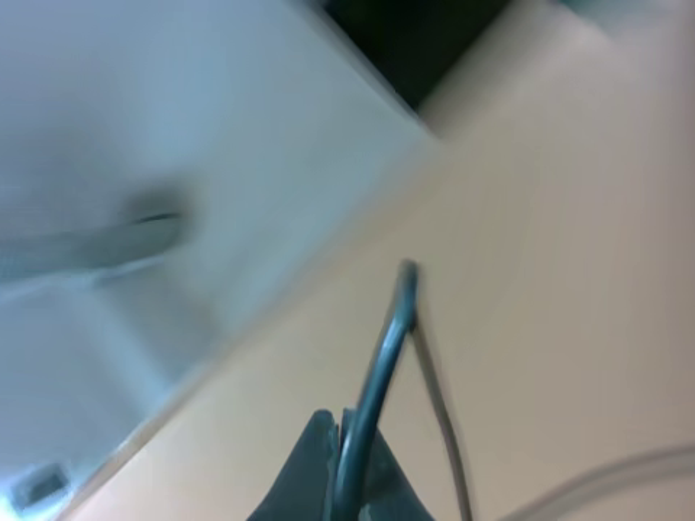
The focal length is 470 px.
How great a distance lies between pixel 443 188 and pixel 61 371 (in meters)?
2.321

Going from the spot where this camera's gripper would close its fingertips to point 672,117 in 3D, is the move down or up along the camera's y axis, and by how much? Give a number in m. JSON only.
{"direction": "up", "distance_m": 0.160}

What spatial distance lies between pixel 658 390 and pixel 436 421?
22.7 cm

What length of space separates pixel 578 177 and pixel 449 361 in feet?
0.780

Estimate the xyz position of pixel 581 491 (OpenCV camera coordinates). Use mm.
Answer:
(248, 245, 496)

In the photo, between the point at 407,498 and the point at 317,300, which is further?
the point at 317,300

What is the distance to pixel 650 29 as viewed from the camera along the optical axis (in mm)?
410

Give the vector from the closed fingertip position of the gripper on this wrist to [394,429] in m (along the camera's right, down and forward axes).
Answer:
(0.058, 0.169, 0.473)

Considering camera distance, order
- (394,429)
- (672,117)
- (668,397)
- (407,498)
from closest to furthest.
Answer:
1. (407,498)
2. (672,117)
3. (668,397)
4. (394,429)

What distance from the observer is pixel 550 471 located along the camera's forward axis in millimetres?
505

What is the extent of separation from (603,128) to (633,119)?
0.025 meters

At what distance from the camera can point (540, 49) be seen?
0.446 metres

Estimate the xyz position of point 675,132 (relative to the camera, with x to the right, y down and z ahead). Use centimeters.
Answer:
(29.0, -11.3, 41.3)

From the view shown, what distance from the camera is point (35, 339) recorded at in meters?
2.177

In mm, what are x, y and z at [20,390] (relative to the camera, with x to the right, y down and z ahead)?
(-1544, 613, 2191)

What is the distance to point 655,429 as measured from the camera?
18.29 inches

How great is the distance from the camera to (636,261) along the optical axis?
44.6 centimetres

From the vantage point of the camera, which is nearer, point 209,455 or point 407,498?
point 407,498

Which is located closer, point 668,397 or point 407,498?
point 407,498

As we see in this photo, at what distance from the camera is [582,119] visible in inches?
17.37

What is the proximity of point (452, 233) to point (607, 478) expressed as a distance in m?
0.300

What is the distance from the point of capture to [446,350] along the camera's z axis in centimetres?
53.7

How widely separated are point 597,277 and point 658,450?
0.185 metres

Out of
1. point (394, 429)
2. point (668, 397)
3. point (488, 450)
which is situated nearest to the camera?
point (668, 397)

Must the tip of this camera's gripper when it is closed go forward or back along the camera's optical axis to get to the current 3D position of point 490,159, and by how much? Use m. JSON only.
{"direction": "forward", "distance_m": 0.389}

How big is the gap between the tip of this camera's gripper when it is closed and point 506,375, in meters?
0.462

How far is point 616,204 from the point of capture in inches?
17.44
